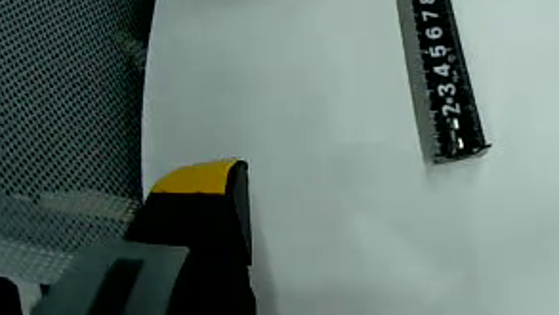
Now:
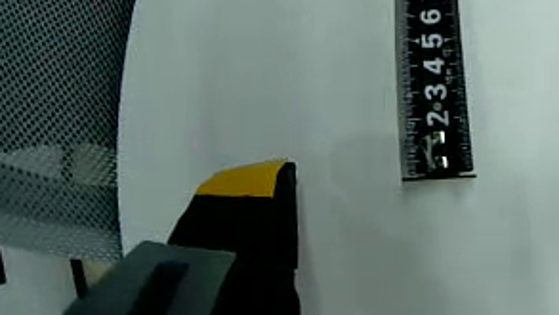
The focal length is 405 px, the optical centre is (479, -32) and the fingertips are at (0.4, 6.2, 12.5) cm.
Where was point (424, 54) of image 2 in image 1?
[433, 61]
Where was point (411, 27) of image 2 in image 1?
[420, 41]
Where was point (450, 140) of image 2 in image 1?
[464, 125]
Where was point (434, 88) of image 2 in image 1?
[444, 87]
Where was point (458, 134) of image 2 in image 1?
[470, 119]
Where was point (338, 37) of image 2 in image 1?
[355, 61]
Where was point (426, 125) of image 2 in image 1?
[442, 115]
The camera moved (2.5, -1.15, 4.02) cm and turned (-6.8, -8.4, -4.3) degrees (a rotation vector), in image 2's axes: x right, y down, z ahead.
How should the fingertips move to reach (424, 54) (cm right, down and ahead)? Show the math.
In image 1: (433, 61)
Lens distortion: small
Without the rotation = (433, 61) rotated by (6.8, 8.4, 4.3) degrees = (488, 10)
Parallax in x = 488 − 424 = 64 px
Pixels from centre = 488 − 479 = 9 px
Depth = (focal length × move right − pixels from centre × move ahead) ÷ parallax = (405 × 2.5 − 9 × 4.02) ÷ 64 = (1012.5 − 36.18) ÷ 64 = 976.32 ÷ 64 = 15.3 cm
Right of the camera = (x − centre x) × depth ÷ focal length = (424 − 479) × 15.3 ÷ 405 = -2.1 cm
Down from the camera = (y − centre y) × depth ÷ focal length = (54 − (-32)) × 15.3 ÷ 405 = 3.2 cm
Offset = (right, down, depth) − fingertips = (-2.1, 3.2, 15.3) − (0.4, 6.2, 12.5) = (-2.5, -3.0, 2.8) cm
Between the fingers? no
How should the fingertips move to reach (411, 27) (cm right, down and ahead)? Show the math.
In image 1: (420, 41)
Lens distortion: small
Without the rotation = (420, 41) rotated by (6.8, 8.4, 4.3) degrees = (477, -11)
Parallax in x = 477 − 411 = 66 px
Pixels from centre = 477 − 479 = -2 px
Depth = (focal length × move right − pixels from centre × move ahead) ÷ parallax = (405 × 2.5 − (-2) × 4.02) ÷ 66 = (1012.5 − (-8.04)) ÷ 66 = 1020.54 ÷ 66 = 15.5 cm
Right of the camera = (x − centre x) × depth ÷ focal length = (411 − 479) × 15.5 ÷ 405 = -2.6 cm
Down from the camera = (y − centre y) × depth ÷ focal length = (27 − (-32)) × 15.5 ÷ 405 = 2.3 cm
Offset = (right, down, depth) − fingertips = (-2.6, 2.3, 15.5) − (0.4, 6.2, 12.5) = (-3.0, -3.9, 3.0) cm
Between the fingers? no
